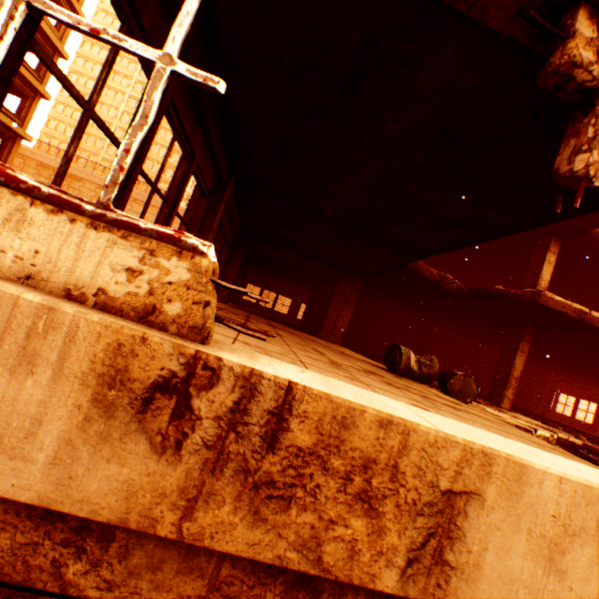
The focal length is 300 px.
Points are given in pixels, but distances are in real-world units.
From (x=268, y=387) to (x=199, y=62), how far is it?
351 cm

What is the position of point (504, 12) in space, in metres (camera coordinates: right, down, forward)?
(1.18, -1.66, 1.74)

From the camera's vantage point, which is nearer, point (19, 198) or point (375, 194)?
point (19, 198)

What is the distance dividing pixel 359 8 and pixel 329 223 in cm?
465

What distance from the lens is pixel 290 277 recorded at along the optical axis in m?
16.2

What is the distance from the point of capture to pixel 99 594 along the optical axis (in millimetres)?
1173

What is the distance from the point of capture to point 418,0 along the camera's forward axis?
2061 millimetres

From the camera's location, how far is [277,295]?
2611 centimetres

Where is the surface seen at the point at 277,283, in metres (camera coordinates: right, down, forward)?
(-1.80, -1.34, 24.53)

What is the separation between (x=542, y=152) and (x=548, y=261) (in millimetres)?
8785

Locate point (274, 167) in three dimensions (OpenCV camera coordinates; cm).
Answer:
(-43, -228, 516)

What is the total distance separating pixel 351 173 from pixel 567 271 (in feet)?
39.9

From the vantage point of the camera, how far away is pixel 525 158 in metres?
3.07

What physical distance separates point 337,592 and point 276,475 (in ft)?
2.19

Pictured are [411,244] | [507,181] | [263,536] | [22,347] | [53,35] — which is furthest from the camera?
[53,35]

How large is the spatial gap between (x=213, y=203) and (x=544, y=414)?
22.6 m

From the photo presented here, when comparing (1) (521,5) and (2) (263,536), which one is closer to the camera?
(2) (263,536)

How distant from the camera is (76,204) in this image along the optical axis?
1247 millimetres

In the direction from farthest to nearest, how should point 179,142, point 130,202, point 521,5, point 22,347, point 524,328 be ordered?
point 130,202
point 524,328
point 179,142
point 521,5
point 22,347

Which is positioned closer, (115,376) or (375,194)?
(115,376)

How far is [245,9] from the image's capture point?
2.57m

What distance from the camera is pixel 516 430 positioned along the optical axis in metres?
3.10

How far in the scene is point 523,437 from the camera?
275 cm
